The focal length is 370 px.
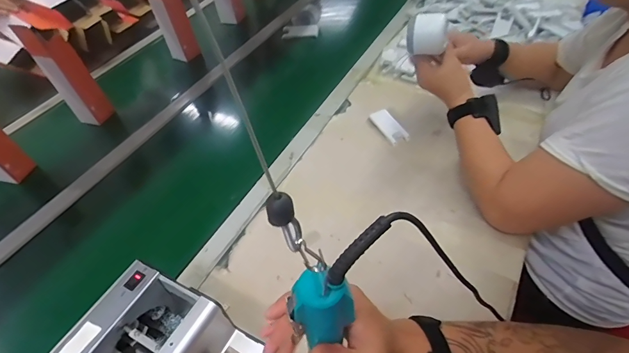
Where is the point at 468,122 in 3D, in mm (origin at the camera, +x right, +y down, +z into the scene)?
(236, -83, 564)

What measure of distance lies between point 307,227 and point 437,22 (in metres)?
0.373

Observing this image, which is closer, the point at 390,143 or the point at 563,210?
the point at 563,210

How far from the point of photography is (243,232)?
59.6 centimetres

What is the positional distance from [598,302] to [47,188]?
107.7 centimetres

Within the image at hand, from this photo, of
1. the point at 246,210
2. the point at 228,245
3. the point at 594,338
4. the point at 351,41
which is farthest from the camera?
the point at 351,41

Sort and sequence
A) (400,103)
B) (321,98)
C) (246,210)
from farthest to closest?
(321,98), (400,103), (246,210)

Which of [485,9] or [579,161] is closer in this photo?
[579,161]

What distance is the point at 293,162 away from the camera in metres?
0.705

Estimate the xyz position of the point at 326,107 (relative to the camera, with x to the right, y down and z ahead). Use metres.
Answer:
(0.027, -0.150, 0.799)

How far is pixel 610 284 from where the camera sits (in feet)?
1.832

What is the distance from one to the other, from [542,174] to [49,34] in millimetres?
1107

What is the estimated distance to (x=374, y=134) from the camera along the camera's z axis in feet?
2.397

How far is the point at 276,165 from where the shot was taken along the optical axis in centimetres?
71.3

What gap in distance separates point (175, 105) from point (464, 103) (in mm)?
711

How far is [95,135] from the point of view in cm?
86.6

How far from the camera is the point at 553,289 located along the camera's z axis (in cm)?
62.4

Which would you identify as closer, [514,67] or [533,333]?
[533,333]

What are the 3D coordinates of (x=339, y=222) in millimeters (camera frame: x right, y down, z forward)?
(42, 77, 608)

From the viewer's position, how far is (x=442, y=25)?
1.796ft

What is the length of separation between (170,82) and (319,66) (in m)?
0.630

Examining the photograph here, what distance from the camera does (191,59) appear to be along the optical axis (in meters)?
1.015

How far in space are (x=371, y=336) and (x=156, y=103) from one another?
4.289 feet
